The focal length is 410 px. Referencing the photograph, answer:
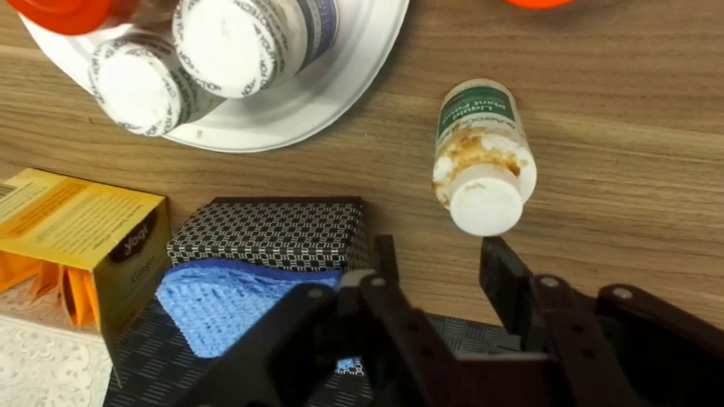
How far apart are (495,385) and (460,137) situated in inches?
4.14

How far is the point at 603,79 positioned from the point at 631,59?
1.4 cm

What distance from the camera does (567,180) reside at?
0.245m

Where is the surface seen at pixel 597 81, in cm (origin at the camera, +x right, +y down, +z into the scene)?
(12.0, -6.4, 21.3)

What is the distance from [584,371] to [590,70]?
0.179 metres

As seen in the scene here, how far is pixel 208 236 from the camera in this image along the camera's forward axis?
0.828 ft

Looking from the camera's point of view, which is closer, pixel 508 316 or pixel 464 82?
pixel 508 316

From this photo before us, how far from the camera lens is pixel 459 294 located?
310 mm

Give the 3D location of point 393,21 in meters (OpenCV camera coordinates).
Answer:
(0.014, -0.088, 0.197)

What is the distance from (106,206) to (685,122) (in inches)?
14.05

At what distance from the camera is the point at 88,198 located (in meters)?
0.294

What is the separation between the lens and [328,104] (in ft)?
0.738

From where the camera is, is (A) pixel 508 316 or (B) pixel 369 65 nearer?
(A) pixel 508 316

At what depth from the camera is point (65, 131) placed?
0.292 m

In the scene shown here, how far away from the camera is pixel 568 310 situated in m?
0.106

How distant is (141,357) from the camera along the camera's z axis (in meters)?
0.482

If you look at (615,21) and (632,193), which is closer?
(615,21)

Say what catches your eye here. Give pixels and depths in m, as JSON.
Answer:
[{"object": "blue cloth", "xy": [243, 299], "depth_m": 0.232}, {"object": "patterned black box", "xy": [266, 232], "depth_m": 0.248}]
